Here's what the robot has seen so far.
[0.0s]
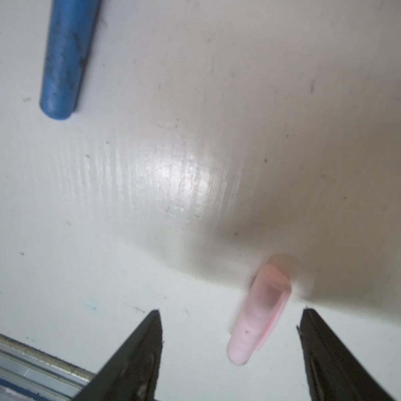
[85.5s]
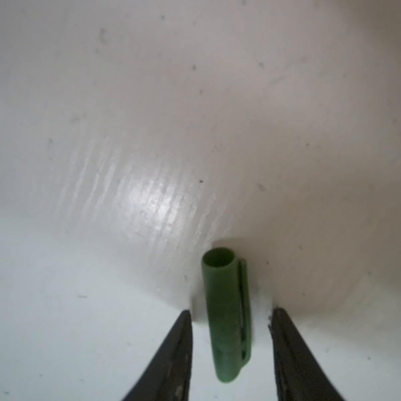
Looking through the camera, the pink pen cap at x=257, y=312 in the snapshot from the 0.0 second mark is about 10.3 centimeters away.
